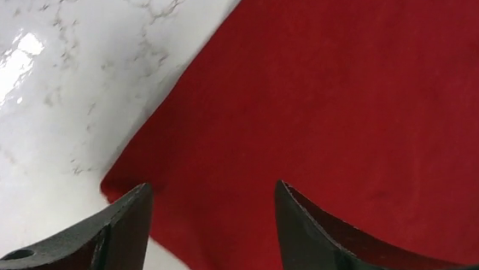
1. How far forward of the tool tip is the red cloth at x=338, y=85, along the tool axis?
approximately 10.3 cm
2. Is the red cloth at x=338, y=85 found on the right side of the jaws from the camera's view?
yep
